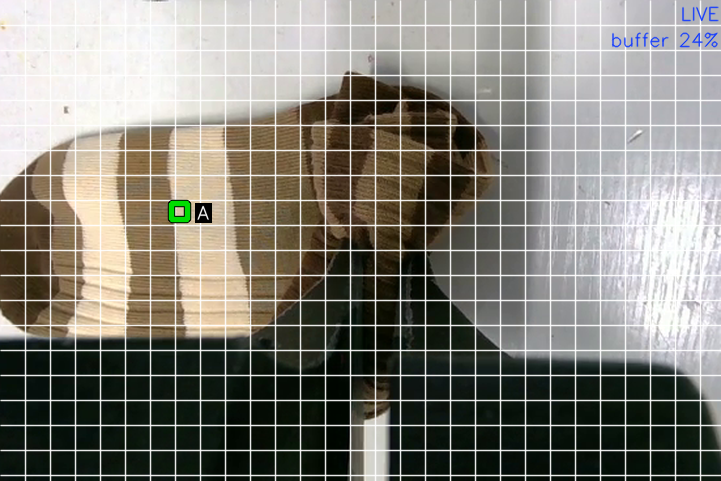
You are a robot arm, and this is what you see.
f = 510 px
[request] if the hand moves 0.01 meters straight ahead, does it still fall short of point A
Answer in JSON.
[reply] {"answer": true}
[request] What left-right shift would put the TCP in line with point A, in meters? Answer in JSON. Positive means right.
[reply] {"right_m": -0.074}
